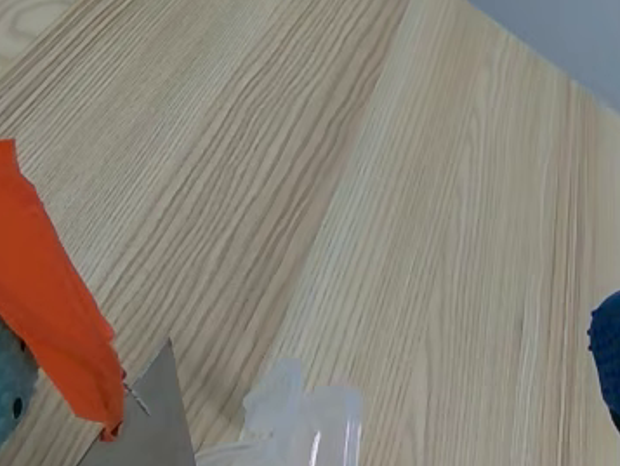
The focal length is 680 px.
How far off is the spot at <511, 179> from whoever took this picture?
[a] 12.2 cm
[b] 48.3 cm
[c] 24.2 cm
b

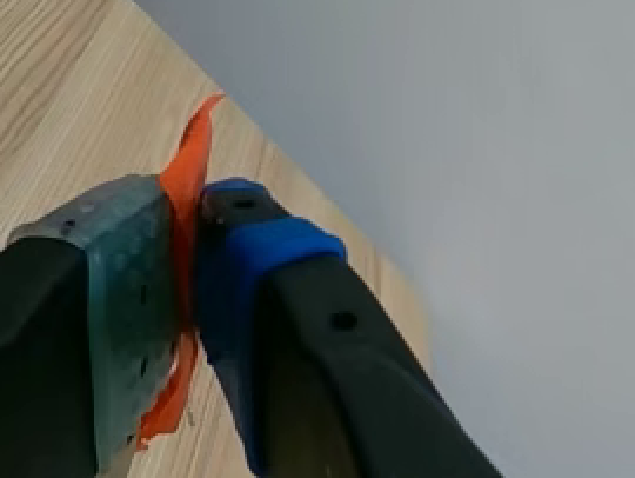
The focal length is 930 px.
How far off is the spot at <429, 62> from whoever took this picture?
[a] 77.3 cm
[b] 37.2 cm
a

